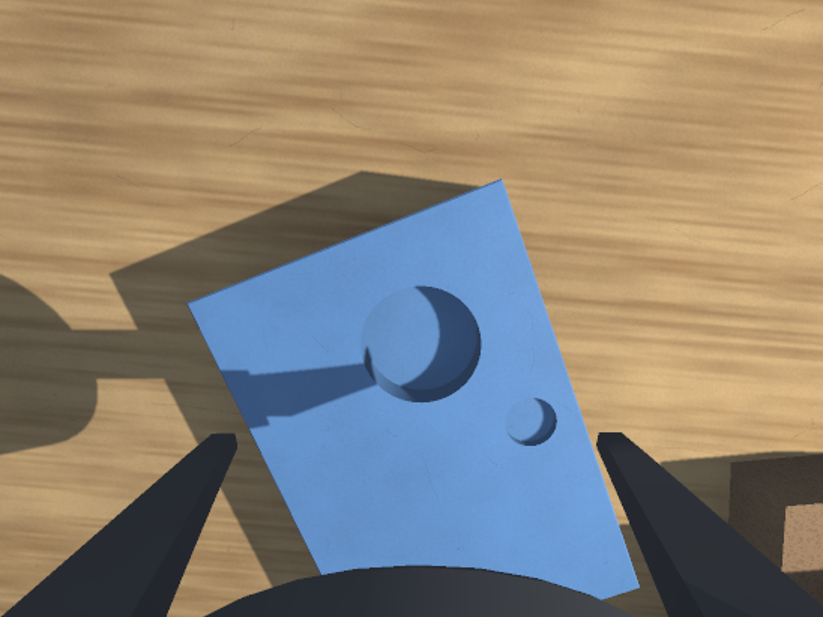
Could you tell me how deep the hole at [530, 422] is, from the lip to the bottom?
Roughly 0.3 cm
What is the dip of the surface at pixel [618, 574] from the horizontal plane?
Roughly 0°
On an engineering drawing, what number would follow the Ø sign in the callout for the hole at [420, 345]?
Roughly 3.4 cm
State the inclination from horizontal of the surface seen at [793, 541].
Roughly 0°
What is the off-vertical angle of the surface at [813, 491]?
Roughly 0°
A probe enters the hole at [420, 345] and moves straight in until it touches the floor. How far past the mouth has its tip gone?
Roughly 1.1 cm
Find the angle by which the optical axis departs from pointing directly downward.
Roughly 11°
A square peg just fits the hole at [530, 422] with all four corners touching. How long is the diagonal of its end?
Roughly 1.5 cm
